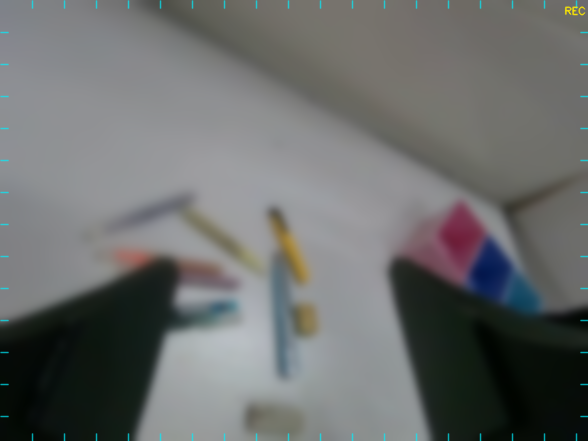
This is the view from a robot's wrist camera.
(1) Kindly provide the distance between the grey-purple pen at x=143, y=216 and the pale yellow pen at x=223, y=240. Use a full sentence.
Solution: The 3D distance between the grey-purple pen at x=143, y=216 and the pale yellow pen at x=223, y=240 comes to 85 mm.
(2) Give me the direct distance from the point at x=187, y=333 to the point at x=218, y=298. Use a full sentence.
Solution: The estimated distance from the point at x=218, y=298 to the point at x=187, y=333 is 46 mm.
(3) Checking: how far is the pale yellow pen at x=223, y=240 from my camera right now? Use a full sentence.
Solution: The estimated depth of the pale yellow pen at x=223, y=240 from the camera is 393 mm.
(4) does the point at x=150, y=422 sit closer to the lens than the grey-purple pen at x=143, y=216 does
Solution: Yes.
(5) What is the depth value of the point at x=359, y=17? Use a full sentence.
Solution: The camera sees the point at x=359, y=17 at a depth of 544 mm.
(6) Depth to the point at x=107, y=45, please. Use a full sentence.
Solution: From the viewpoint of this photo, the point at x=107, y=45 is 439 mm away.
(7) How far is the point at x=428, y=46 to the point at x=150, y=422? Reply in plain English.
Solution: Straight-line distance, the point at x=428, y=46 to the point at x=150, y=422: 627 mm.
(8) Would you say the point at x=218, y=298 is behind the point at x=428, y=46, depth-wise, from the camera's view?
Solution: No.
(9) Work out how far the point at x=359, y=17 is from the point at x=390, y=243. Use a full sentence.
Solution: The direct distance between the point at x=359, y=17 and the point at x=390, y=243 works out to 350 mm.
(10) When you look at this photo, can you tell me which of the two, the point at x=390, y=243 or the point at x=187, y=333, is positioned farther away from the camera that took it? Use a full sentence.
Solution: As for the point at x=390, y=243 and the point at x=187, y=333, the farther away is the point at x=390, y=243.
